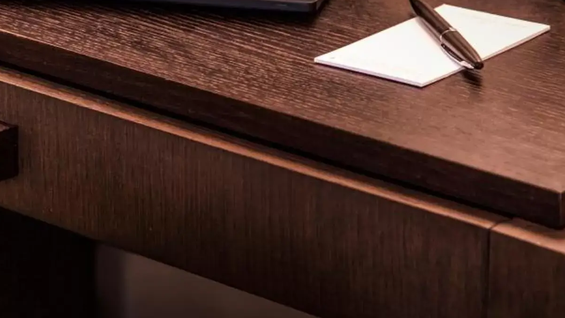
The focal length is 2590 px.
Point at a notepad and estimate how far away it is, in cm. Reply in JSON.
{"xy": [427, 51], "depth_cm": 136.0}
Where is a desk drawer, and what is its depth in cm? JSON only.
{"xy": [74, 161], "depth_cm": 137.7}
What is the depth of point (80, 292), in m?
1.964
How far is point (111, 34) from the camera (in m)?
1.391
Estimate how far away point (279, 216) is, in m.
1.300
